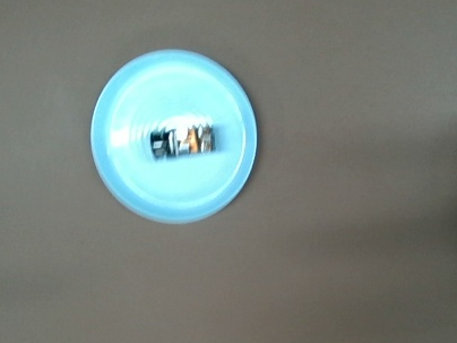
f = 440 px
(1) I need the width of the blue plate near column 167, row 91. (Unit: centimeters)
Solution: 18.4 centimeters
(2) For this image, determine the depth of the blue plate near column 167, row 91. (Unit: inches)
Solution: 19.2 inches
